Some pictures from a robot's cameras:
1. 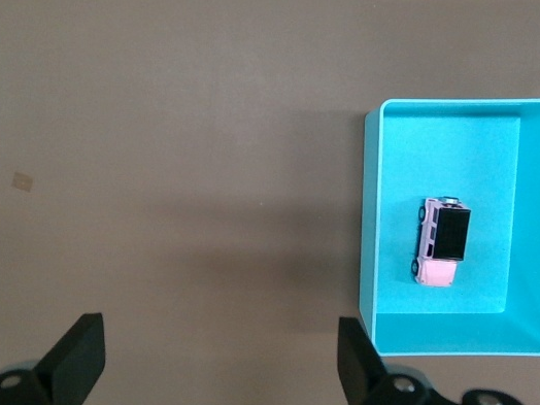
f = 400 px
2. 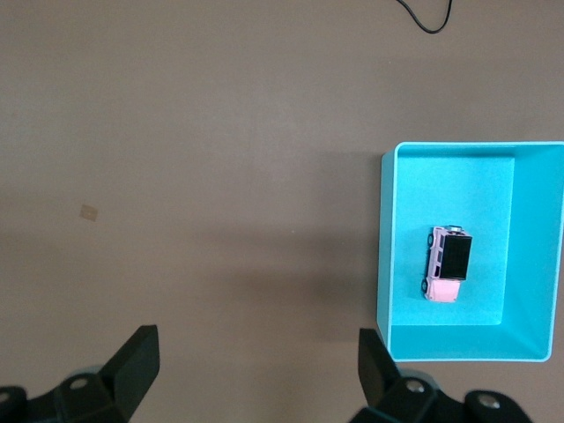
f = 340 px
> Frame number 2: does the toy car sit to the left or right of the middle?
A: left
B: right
B
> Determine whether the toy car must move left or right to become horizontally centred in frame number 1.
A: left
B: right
A
